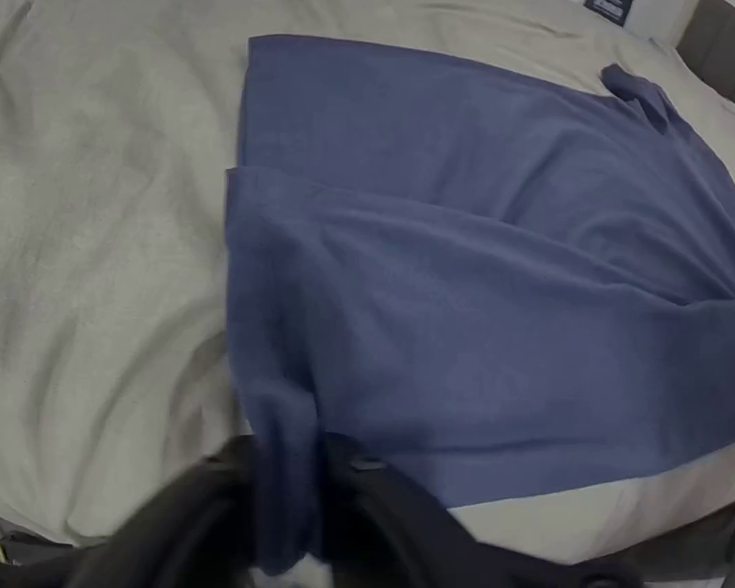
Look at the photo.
| estimated depth of the spot at pixel [108, 210] | 0.166 metres |
| estimated depth of the spot at pixel [113, 331] | 0.143 metres |
| estimated depth of the spot at pixel [210, 359] | 0.150 metres |
| estimated depth of the spot at pixel [100, 337] | 0.140 metres |
